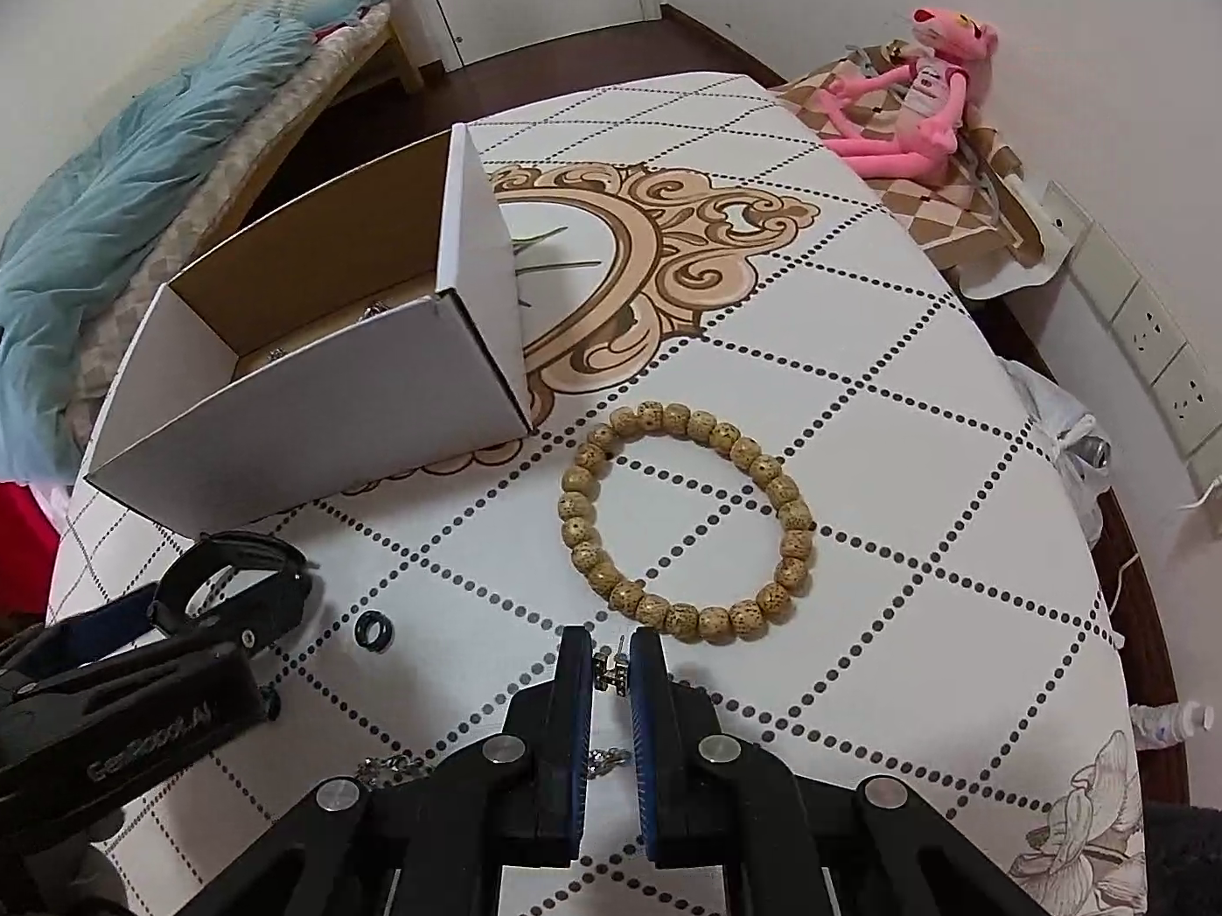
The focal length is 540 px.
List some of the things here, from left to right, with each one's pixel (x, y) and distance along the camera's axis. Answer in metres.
white cardboard box: [366, 327], 0.126 m
wooden bead bracelet: [685, 622], 0.144 m

